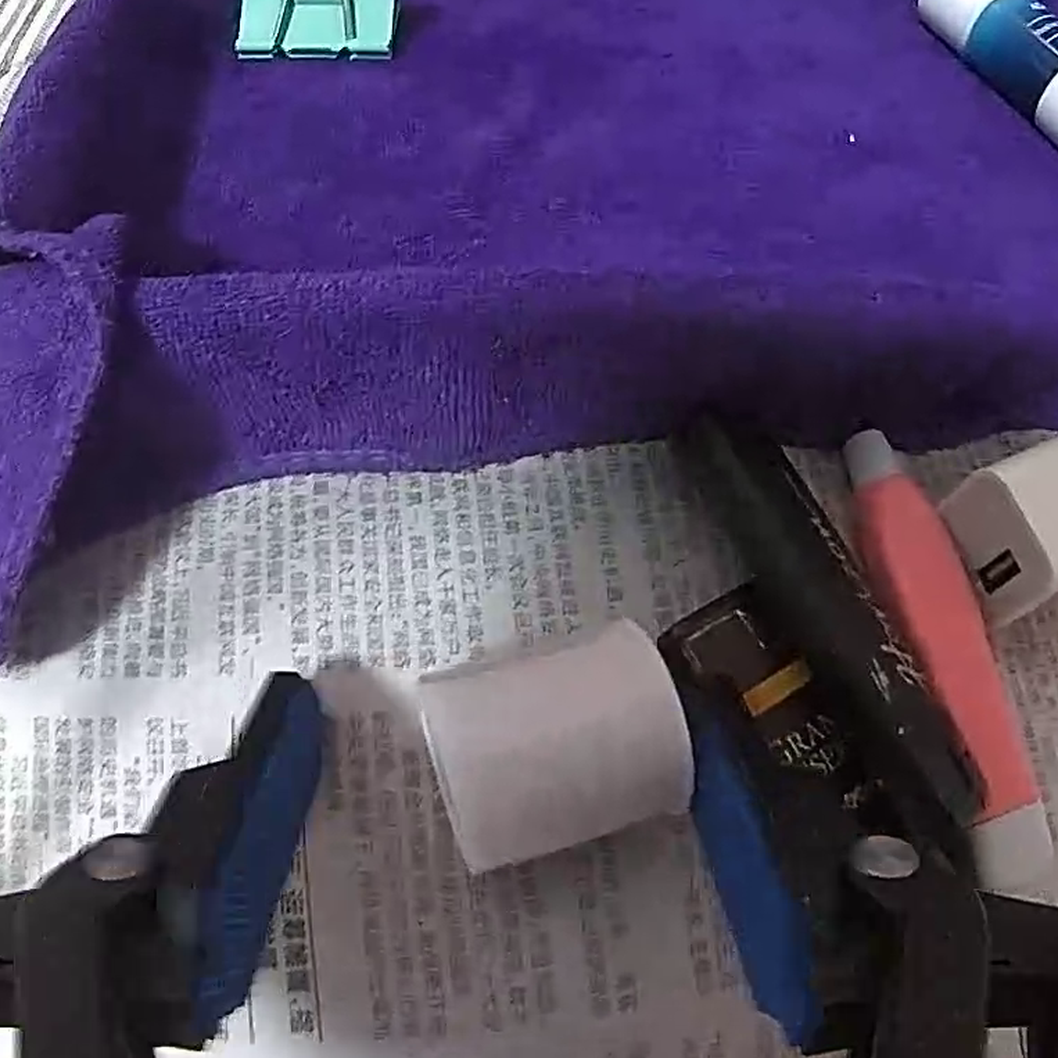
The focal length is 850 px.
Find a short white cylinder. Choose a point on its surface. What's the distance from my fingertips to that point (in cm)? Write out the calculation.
Where the fingertips would meet: at (499, 702), depth ≈ 13.1 cm
Short white cylinder: at (556, 749), depth ≈ 10.4 cm
Forward = object depth − fingertip depth = 10.4 − 13.1 = -2.7 cm
Right of the fingertips ≈ 0.7 cm
Down from the fingertips ≈ -0.1 cm
Total distance = √(forward² + right² + down²) = √((-2.7)² + 0.7² + (-0.1)²) = 2.8 cm
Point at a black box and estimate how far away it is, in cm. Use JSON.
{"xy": [806, 610], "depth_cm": 12.1}
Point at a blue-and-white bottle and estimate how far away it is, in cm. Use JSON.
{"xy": [1021, 49], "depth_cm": 21.2}
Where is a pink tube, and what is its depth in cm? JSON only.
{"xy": [931, 624], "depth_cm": 13.1}
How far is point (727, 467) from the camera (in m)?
0.14
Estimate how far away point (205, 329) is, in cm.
11.9
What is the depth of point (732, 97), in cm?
20.7
